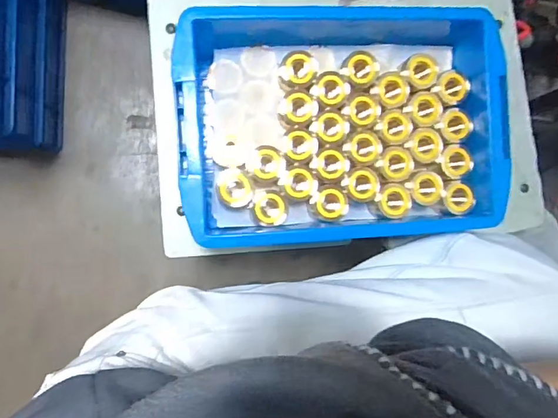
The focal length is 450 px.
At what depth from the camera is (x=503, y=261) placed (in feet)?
1.491

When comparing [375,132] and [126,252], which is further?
[126,252]

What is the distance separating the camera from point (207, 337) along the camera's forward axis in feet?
1.381

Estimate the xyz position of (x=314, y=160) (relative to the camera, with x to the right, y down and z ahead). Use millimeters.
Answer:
(40, -55, 511)

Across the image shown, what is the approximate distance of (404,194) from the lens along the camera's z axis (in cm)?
51.6

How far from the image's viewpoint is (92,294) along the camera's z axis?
920mm

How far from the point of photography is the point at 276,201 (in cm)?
50.1

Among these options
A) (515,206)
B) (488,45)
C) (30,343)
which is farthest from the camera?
(30,343)

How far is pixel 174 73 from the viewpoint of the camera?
0.453 m

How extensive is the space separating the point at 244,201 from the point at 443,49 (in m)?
0.309

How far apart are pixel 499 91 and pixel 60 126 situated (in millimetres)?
841

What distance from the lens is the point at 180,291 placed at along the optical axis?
1.494ft

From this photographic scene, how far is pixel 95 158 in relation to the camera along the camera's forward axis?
3.131 feet

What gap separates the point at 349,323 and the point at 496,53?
1.101 ft

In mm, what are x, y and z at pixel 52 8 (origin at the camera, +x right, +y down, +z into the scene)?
(-450, -399, 902)

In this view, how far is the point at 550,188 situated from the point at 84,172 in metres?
1.045

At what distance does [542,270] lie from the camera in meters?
0.435

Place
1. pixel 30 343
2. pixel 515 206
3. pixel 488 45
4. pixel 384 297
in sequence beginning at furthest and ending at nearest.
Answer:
1. pixel 30 343
2. pixel 515 206
3. pixel 488 45
4. pixel 384 297

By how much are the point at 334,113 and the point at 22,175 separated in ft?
2.437

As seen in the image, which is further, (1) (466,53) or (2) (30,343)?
(2) (30,343)

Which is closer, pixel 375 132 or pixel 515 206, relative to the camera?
pixel 375 132

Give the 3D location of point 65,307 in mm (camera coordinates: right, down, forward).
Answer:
(-432, 199, 918)

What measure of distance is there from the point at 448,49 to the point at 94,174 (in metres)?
0.725
